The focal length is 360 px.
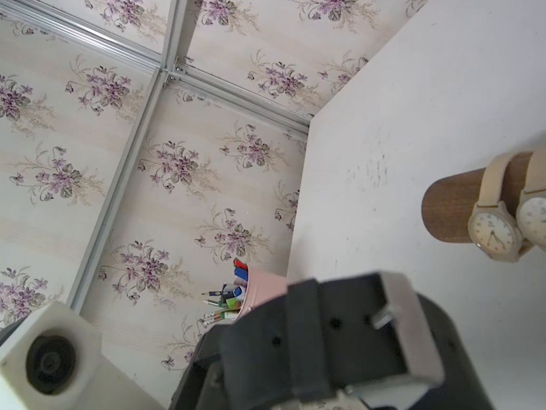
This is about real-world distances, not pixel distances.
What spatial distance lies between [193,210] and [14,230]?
35.8cm

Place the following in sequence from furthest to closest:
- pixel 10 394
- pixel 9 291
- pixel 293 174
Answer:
1. pixel 293 174
2. pixel 9 291
3. pixel 10 394

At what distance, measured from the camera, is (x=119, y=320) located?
67.9cm

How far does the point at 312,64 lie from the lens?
0.771 meters

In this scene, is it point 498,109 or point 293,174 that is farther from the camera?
point 293,174

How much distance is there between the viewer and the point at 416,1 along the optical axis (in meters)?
0.610

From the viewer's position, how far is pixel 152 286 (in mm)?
720

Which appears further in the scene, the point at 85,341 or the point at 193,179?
the point at 193,179

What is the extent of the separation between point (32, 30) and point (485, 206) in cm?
91.9

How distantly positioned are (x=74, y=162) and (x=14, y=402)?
0.709m

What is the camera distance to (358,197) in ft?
1.951

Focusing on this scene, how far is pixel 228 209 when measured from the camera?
82.3 cm

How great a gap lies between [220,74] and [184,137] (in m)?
0.170

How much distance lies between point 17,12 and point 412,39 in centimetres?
82.8

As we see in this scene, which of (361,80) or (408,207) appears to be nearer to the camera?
(408,207)

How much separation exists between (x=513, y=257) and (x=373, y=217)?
286mm

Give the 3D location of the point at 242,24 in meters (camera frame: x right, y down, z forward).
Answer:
(-0.065, -0.347, 0.707)

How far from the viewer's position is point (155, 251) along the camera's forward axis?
2.423 feet

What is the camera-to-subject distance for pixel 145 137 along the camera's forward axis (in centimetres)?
78.9

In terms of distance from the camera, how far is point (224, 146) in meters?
0.857

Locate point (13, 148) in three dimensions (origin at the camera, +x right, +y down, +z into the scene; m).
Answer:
(-0.533, -0.108, 0.664)

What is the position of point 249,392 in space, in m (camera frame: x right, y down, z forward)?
(-0.005, 0.034, 0.072)

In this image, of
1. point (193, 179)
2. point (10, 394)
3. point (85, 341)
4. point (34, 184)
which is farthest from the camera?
point (193, 179)
